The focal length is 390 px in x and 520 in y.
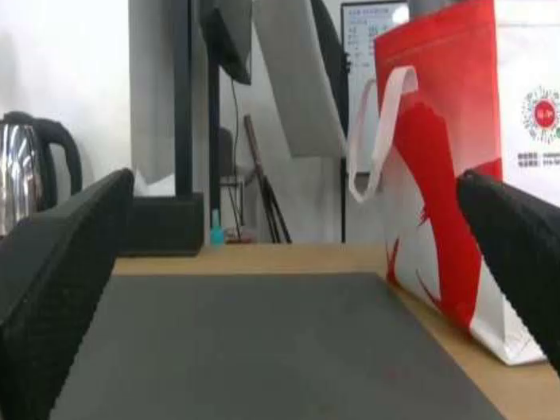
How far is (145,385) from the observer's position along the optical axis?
371 millimetres

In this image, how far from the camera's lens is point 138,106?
0.946 meters

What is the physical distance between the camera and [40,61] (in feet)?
2.891

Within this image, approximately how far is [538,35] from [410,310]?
0.999 feet

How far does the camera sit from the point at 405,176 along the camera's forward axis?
19.66 inches

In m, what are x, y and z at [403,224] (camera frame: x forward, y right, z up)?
(0.530, 0.167, -0.014)

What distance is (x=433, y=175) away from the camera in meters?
0.455

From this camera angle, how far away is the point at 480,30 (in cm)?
40.1

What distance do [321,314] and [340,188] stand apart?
2.414 metres

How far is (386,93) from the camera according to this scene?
461mm

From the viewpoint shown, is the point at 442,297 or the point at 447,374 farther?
the point at 442,297

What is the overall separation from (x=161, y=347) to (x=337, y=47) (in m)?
1.742

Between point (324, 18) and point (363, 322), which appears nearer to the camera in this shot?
point (363, 322)

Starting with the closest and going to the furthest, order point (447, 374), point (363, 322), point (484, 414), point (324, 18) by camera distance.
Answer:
1. point (484, 414)
2. point (447, 374)
3. point (363, 322)
4. point (324, 18)

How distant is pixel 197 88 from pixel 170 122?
14.03 inches

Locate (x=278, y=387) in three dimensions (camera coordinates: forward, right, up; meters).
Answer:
(0.370, -0.002, -0.125)

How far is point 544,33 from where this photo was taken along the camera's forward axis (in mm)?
400

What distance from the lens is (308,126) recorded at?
6.845 feet

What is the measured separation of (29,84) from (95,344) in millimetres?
680

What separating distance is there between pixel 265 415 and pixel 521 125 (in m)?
0.331

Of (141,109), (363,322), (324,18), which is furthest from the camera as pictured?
(324,18)

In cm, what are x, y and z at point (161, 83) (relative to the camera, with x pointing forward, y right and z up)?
(108.4, -33.8, 27.4)

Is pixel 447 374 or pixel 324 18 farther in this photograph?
pixel 324 18
